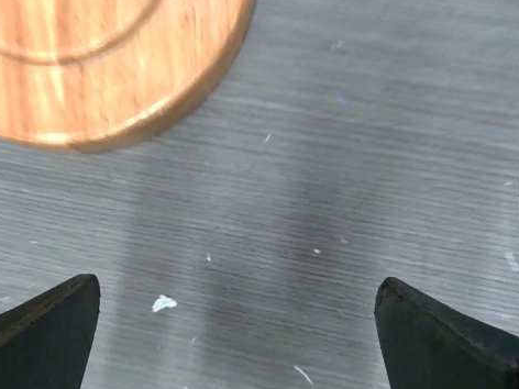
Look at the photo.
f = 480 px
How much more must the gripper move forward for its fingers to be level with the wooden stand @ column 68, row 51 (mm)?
87 millimetres
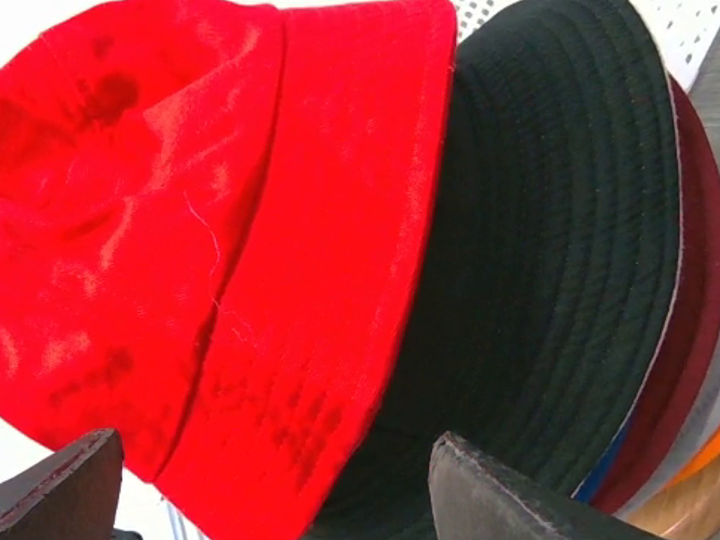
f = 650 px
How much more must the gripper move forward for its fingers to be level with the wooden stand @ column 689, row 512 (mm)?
41 millimetres
